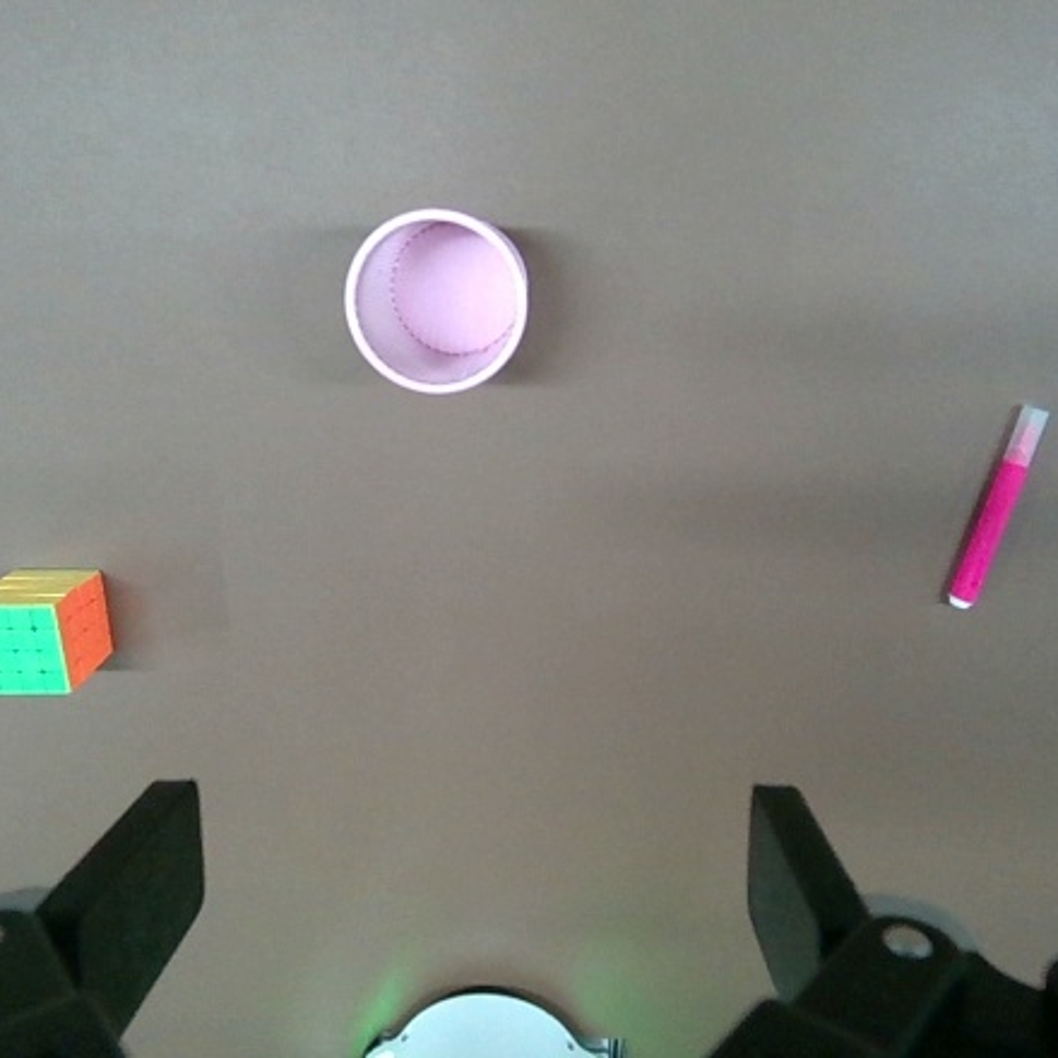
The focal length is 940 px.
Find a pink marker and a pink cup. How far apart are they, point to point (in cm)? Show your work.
Pink marker: pixel (1011, 474), depth ≈ 56.8 cm
Pink cup: pixel (438, 277), depth ≈ 54.8 cm
Offset across the image ≈ 36.7 cm
Depth offset = 56.8 - 54.8 = 2.0 cm
Straight-line distance = sqrt(offset across the image^2 + depth offset^2) = sqrt(36.7^2 + 2.0^2) = 36.8 cm
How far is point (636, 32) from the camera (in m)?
0.513
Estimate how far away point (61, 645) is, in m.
0.567
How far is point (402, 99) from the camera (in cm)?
52.7
